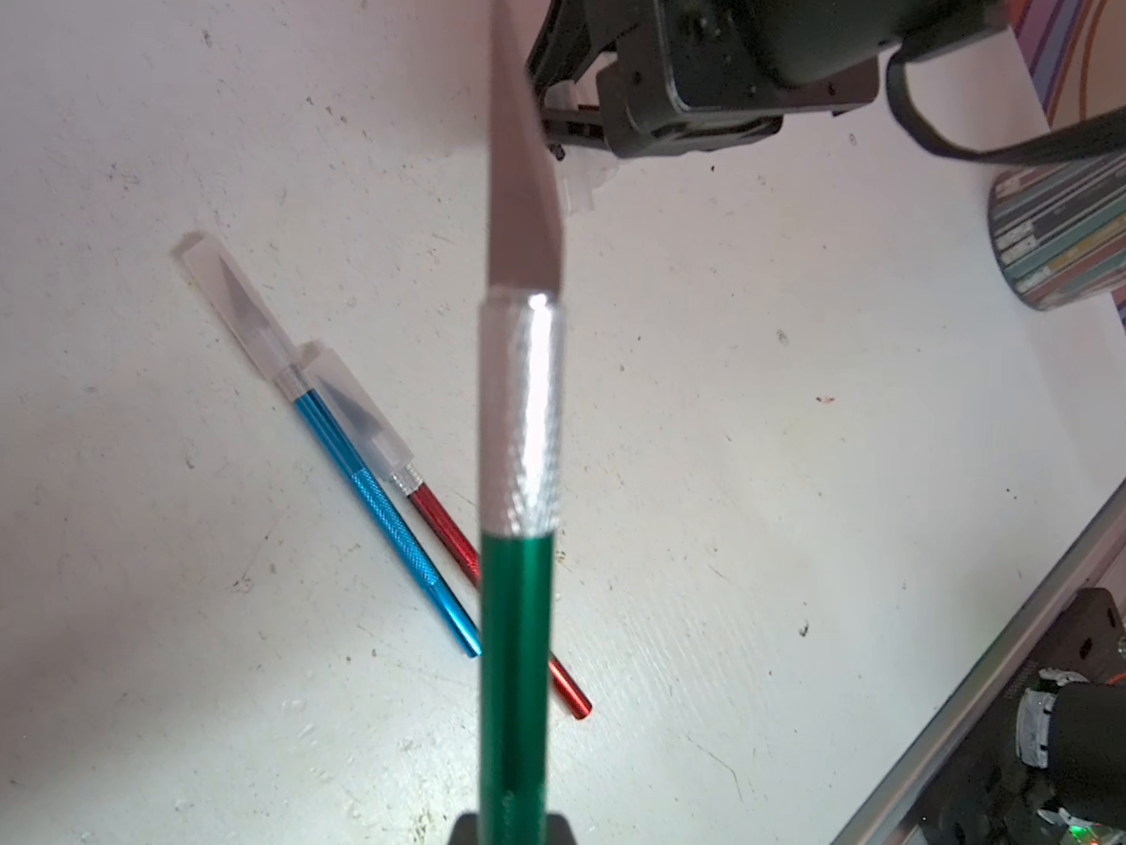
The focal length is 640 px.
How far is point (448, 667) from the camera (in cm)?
20.4
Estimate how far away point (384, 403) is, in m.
0.20
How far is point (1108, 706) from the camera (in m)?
0.29
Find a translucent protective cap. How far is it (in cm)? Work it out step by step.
Pixel: (371, 432)
Edges: (306, 349), (414, 490)
Apparent size = sqrt((414 - 306)**2 + (490 - 349)**2) = 178 px
Real size ~ 5.2 cm
Distance = focal length * real size / apparent size = 640 * 5.2 / 178 = 18.7 cm
